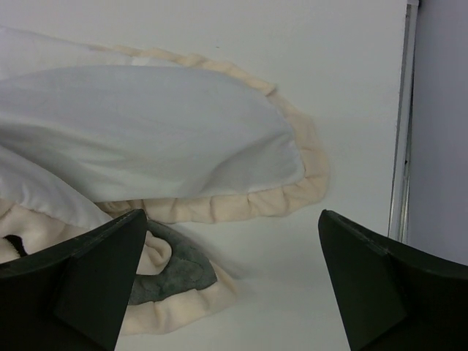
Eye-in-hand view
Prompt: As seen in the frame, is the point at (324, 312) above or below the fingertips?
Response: below

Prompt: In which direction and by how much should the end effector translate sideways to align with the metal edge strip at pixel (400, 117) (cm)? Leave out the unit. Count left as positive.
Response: -24.2

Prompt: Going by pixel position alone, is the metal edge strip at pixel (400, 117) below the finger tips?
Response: no

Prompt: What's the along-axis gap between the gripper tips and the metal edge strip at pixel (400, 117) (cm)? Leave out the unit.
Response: 25.2

